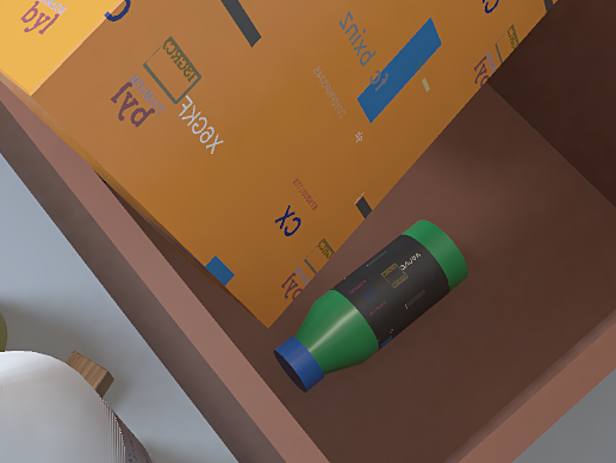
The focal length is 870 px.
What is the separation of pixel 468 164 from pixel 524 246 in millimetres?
66

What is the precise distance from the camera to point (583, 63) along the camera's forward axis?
511 mm

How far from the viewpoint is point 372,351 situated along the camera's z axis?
0.499 m

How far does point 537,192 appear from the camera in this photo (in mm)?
573

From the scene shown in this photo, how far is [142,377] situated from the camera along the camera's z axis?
0.519 m

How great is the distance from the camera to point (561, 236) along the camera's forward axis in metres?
0.562

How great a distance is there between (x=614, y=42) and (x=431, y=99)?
163 mm

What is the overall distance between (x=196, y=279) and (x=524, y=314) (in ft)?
0.670

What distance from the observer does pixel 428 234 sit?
1.679 ft

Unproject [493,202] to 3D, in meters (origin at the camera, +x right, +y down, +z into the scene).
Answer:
(0.121, -0.019, 0.569)

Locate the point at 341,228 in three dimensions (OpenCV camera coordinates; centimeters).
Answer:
(1.4, -0.1, 37.3)

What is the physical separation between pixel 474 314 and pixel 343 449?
11.6cm

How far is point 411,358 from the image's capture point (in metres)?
0.527

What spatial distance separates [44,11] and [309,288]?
306 mm

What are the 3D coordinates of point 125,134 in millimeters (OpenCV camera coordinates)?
(-58, -31, 275)

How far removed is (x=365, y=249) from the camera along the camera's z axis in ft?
1.814

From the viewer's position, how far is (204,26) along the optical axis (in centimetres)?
27.6
